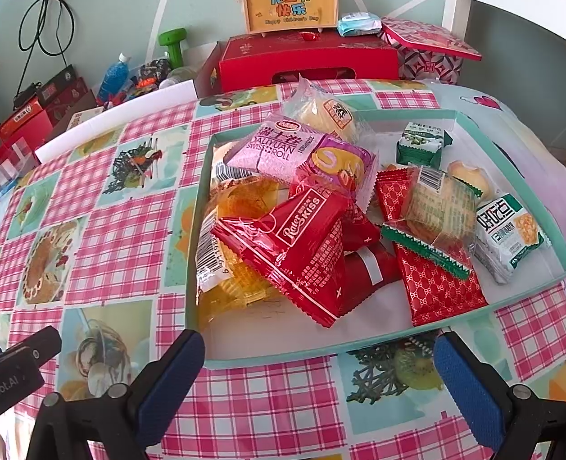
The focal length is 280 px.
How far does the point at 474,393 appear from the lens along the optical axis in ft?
0.190

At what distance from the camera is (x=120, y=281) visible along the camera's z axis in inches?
8.68

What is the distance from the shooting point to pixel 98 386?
161mm

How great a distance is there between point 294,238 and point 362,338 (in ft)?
0.291

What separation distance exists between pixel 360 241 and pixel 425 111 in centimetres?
22.5

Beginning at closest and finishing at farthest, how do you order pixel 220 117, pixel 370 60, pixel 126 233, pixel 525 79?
pixel 126 233
pixel 220 117
pixel 370 60
pixel 525 79

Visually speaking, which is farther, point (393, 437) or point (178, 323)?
point (178, 323)

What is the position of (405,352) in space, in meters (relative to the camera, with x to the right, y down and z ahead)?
(0.079, 0.080, 0.156)

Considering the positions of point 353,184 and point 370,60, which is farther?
point 370,60

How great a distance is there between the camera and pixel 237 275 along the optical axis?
0.159 metres

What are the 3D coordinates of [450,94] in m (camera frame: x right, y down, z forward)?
(0.266, -0.232, 0.356)

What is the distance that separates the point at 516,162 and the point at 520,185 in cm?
8.6

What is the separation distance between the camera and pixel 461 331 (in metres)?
0.151

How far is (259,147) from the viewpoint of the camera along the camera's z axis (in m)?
0.191

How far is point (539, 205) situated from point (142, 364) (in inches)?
14.31

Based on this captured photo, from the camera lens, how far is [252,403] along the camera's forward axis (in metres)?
0.152

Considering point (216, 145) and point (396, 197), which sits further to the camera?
point (216, 145)

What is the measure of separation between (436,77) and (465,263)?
574 millimetres

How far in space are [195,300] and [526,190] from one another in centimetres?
30.3

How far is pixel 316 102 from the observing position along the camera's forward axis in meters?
0.236

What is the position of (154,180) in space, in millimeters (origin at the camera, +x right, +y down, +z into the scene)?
(-156, -60, 305)

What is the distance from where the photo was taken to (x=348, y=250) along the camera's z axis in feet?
0.544

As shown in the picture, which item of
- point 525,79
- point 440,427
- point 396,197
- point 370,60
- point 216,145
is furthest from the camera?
point 525,79
